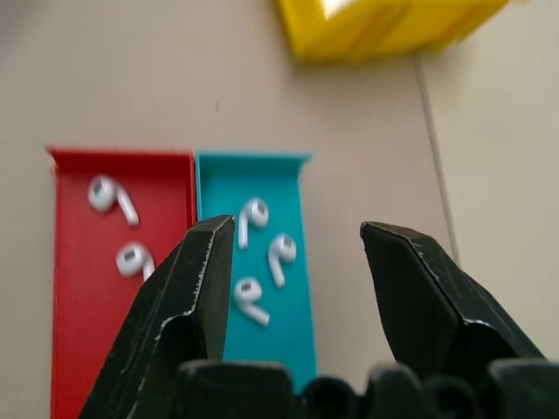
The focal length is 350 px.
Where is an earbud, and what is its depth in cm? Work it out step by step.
Pixel: (106, 191)
Endpoints: (89, 188), (132, 206)
Size in the image = sqrt((132 - 89)^2 + (206 - 188)^2) = 47 px
Physical size: about 2.6 cm
Depth = focal length * physical size / size in the image = 350 * 2.6 / 47 = 19.4 cm
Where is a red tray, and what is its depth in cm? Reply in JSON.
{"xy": [93, 297], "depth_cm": 18.5}
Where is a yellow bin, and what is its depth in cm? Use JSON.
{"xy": [327, 30], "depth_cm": 22.4}
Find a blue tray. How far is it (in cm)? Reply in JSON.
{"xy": [230, 179], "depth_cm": 22.0}
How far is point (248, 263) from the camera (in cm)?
21.6
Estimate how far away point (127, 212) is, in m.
0.20
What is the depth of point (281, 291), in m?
0.22
